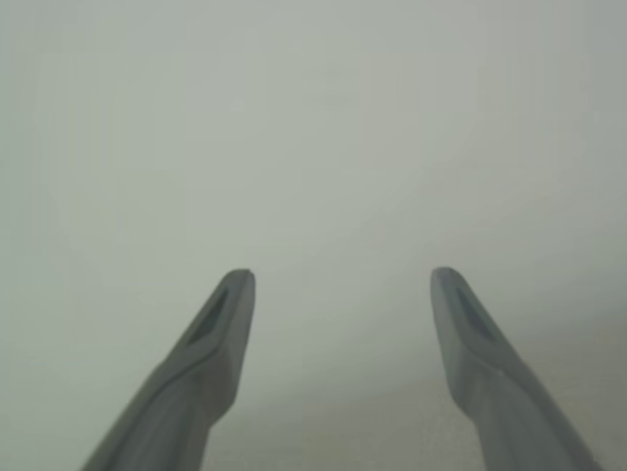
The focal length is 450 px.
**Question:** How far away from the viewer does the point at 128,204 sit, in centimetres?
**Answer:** 53.9 cm

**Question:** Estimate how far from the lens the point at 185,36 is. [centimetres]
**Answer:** 48.1 cm

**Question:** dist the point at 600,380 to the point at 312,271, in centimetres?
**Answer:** 33.2 cm

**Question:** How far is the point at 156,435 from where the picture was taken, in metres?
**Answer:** 0.068 m

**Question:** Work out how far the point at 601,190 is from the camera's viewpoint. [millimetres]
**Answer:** 516 mm

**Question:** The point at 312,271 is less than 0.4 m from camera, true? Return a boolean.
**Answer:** false

